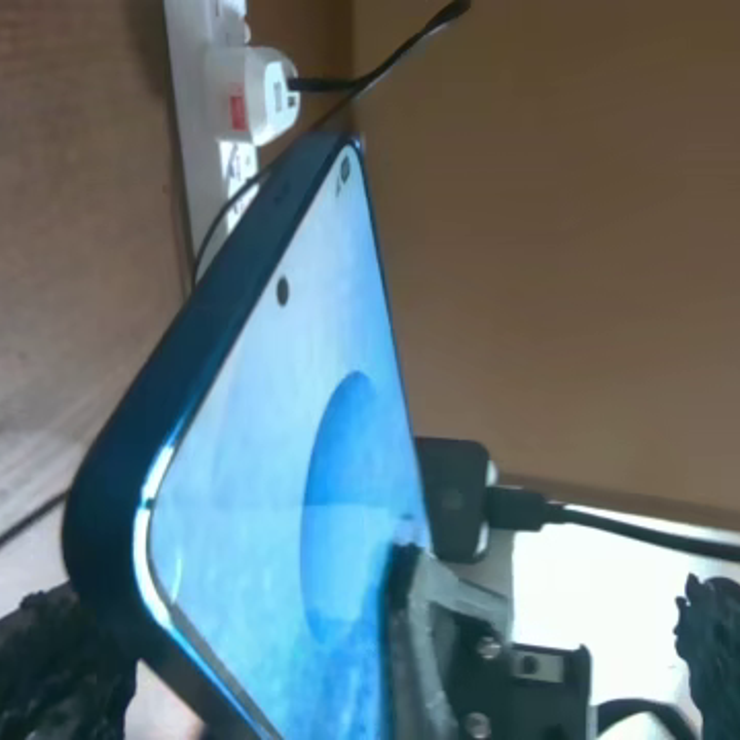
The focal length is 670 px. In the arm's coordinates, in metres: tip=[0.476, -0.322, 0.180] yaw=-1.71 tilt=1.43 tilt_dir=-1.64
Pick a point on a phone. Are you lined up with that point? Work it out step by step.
Phone: pixel (241, 512)
Going straight down, the gripper lands at: (319, 596)
Offset right in the picture ≈ -0.017 m
Offset up in the picture ≈ 0.026 m
Picture right, in the arm's axes = (cos(yaw), sin(yaw)) = (cos(-1.71), sin(-1.71)) = (-0.139, -0.990)
Picture up, in the arm's axes = (-sin(yaw), cos(yaw)) = (0.990, -0.139)
Move = offset right * picture right + offset up * picture up = -0.017 * (-0.139, -0.990) + 0.026 * (0.990, -0.139) = (0.028, 0.013) m
Target = tip + move = (0.476, -0.322) + (0.028, 0.013) = (0.504, -0.309) m
Distance to move = sqrt(0.028^2 + 0.013^2) = 0.031 m
Lined up (within 0.02 m)? 0.031 >= 0.02, so no
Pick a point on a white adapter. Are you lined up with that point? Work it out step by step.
White adapter: pixel (253, 103)
Going straight down, the gripper lands at: (319, 596)
Offset right in the picture ≈ 0.289 m (measured in the arm's xy plane; from this camera angle, the point appears left of the landing spot)
Offset up in the picture ≈ 0.067 m
Picture right, in the arm's axes = (cos(yaw), sin(yaw)) = (cos(-1.71), sin(-1.71)) = (-0.139, -0.990)
Picture up, in the arm's axes = (-sin(yaw), cos(yaw)) = (0.990, -0.139)
Move = offset right * picture right + offset up * picture up = 0.289 * (-0.139, -0.990) + 0.067 * (0.990, -0.139) = (0.026, -0.295) m
Target = tip + move = (0.476, -0.322) + (0.026, -0.295) = (0.502, -0.617) m
Distance to move = sqrt(0.026^2 + (-0.295)^2) = 0.296 m
Lined up (within 0.02 m)? 0.296 >= 0.02, so no
